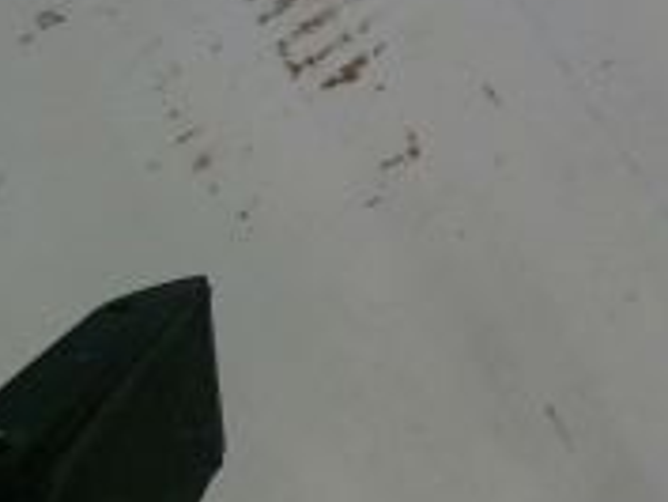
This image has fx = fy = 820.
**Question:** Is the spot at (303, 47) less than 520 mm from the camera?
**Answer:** yes

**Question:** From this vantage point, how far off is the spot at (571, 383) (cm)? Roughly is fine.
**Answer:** 24 cm

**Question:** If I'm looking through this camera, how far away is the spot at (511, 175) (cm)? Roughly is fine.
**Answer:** 26 cm

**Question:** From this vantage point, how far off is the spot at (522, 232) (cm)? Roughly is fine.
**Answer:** 25 cm

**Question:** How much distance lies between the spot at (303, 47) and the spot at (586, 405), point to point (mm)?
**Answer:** 148 mm

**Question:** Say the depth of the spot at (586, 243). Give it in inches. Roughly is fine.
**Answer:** 10 in

